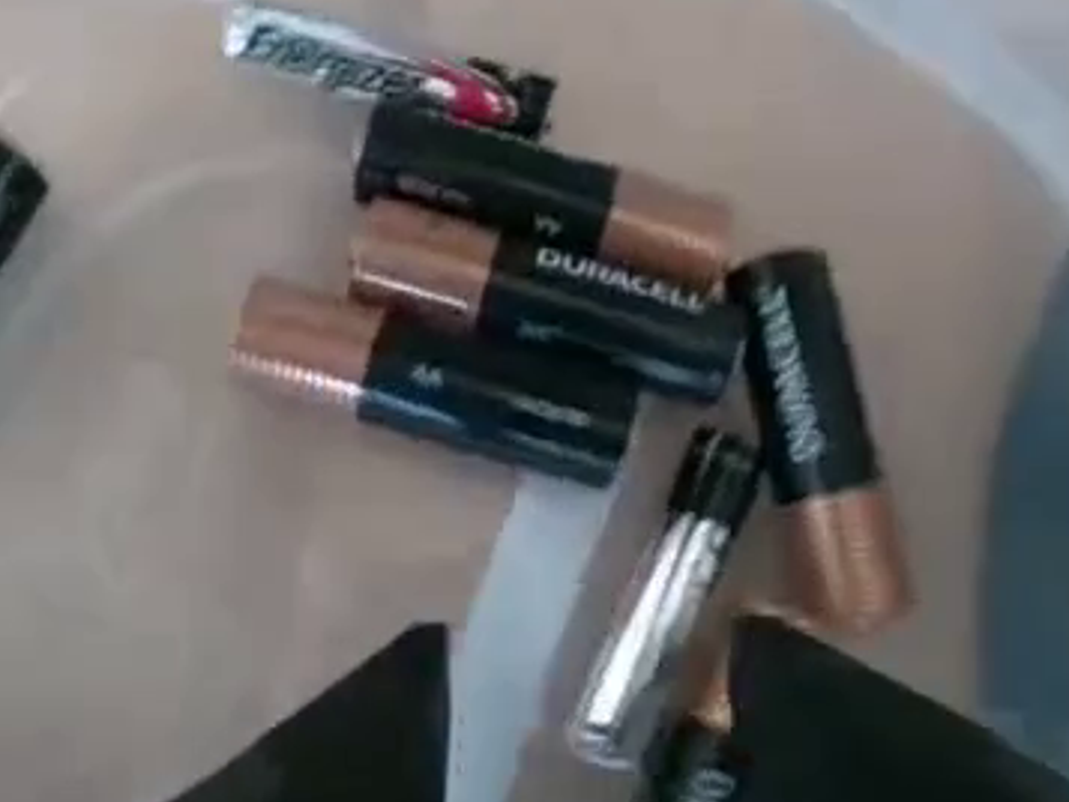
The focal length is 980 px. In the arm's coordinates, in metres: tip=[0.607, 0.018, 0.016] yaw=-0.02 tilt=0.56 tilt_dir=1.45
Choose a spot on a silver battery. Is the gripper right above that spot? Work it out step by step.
Silver battery: pixel (663, 597)
Where the gripper would land: (586, 673)
Offset right in the picture ≈ 0.010 m
Offset up in the picture ≈ 0.009 m
Picture right, in the arm's axes = (cos(yaw), sin(yaw)) = (cos(-0.02), sin(-0.02)) = (1.000, -0.020)
Picture up, in the arm's axes = (-sin(yaw), cos(yaw)) = (0.020, 1.000)
Move = offset right · picture right + offset up · picture up = 0.010 · (1.000, -0.020) + 0.009 · (0.020, 1.000) = (0.010, 0.009) m
Goal = tip + move = (0.607, 0.018) + (0.010, 0.009) = (0.617, 0.027) m
Distance to move = √(0.010² + 0.009²) = 0.013 m
Lined up (within 0.02 m)? 0.013 < 0.02, so yes
